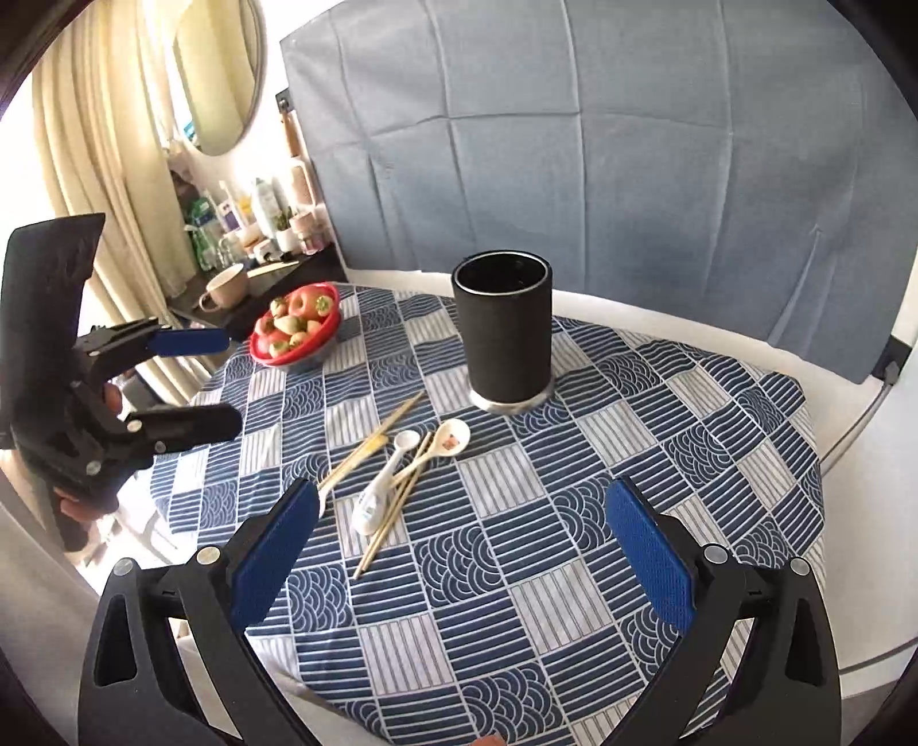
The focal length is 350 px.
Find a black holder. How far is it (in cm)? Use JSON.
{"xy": [498, 301], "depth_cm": 32.7}
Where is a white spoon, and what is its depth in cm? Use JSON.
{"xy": [371, 503], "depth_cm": 35.0}
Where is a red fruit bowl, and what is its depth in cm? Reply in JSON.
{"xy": [304, 356], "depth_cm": 49.4}
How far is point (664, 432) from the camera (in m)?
0.365
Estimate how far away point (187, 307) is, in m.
0.762
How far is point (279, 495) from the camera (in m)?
0.382
